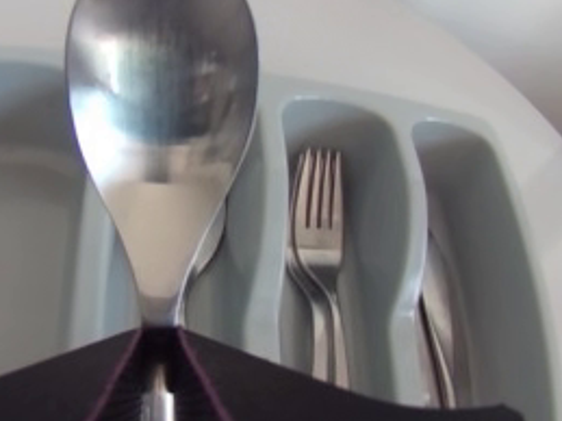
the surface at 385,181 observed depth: 8.8 in.
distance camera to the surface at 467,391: 8.8 in.
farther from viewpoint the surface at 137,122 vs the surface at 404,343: The surface at 404,343.
